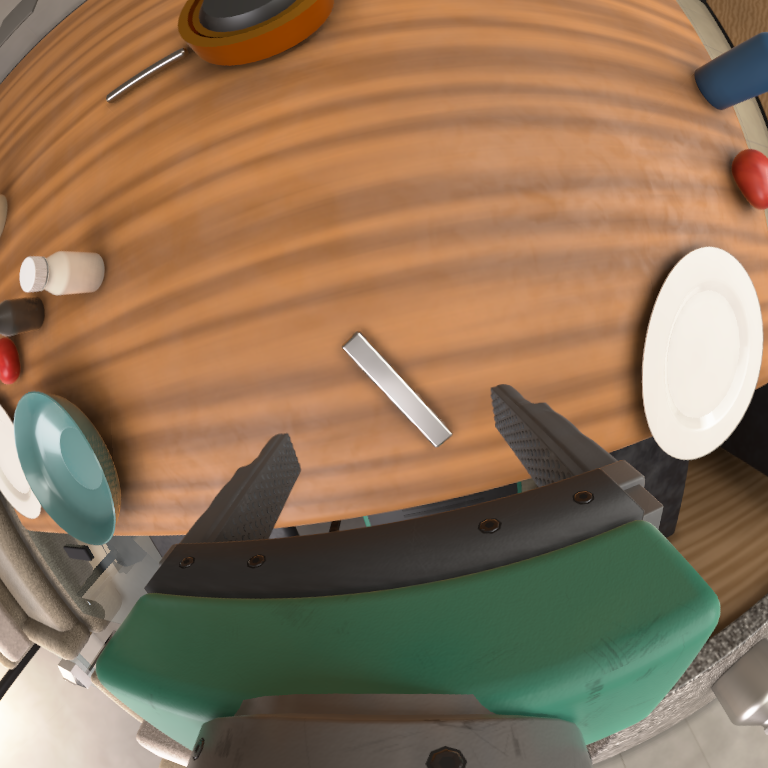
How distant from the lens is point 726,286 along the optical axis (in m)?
0.26

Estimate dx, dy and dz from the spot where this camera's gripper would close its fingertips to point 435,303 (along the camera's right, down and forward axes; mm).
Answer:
(40, -95, 111)

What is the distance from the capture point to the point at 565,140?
249 mm

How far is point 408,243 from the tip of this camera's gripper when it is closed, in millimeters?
177

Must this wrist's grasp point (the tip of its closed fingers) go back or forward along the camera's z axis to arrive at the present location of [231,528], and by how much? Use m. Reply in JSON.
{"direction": "back", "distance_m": 0.077}

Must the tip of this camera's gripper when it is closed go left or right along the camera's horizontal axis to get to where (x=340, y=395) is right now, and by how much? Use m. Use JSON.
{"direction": "left", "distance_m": 0.044}

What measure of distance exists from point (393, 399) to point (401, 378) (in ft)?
0.07

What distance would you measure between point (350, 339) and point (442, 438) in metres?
0.12

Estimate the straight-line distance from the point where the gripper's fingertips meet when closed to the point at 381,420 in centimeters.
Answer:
14.0

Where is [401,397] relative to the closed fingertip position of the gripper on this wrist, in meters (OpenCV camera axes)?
(0.011, -0.013, 0.125)

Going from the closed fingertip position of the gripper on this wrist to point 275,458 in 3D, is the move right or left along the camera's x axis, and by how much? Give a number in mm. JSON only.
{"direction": "left", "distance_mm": 56}

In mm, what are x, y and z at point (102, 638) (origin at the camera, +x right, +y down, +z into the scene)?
(-2450, 2215, 1736)

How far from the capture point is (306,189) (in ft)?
0.89

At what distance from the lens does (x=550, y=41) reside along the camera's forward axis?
214 millimetres

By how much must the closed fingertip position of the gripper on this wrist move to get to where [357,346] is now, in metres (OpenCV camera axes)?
(-0.027, -0.057, 0.114)

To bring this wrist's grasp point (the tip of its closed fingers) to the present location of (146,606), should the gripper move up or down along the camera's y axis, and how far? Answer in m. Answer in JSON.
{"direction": "down", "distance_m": 0.023}

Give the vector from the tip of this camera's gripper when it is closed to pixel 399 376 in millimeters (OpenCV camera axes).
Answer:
(9, -32, 121)

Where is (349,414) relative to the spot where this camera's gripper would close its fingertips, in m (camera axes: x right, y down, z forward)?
(-0.036, 0.003, 0.138)

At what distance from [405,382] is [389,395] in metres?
0.02

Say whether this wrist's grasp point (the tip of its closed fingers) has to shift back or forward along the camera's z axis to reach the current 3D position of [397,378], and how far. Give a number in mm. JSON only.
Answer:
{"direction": "forward", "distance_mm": 121}
